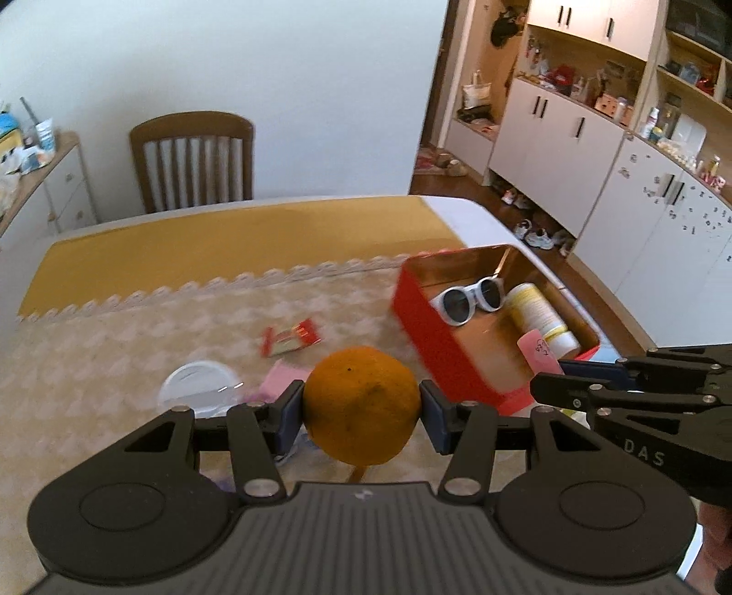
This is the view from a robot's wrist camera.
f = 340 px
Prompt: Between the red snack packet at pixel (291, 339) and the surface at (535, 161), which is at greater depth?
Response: Between the red snack packet at pixel (291, 339) and the surface at (535, 161), the object deeper in the scene is the surface at (535, 161).

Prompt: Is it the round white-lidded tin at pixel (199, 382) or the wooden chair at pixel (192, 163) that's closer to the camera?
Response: For the round white-lidded tin at pixel (199, 382) versus the wooden chair at pixel (192, 163), closer to the camera is the round white-lidded tin.

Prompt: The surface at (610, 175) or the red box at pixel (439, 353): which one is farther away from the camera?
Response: Checking the surface at (610, 175) against the red box at pixel (439, 353), the farther from the camera turns out to be the surface at (610, 175).

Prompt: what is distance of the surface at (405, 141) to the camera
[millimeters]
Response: The surface at (405, 141) appears at a camera distance of 1244 mm.

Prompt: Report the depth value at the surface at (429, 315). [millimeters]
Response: The surface at (429, 315) is at a depth of 318 mm.

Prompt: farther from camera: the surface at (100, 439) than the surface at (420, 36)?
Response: no

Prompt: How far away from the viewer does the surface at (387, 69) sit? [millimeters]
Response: The camera sees the surface at (387, 69) at a depth of 998 mm.

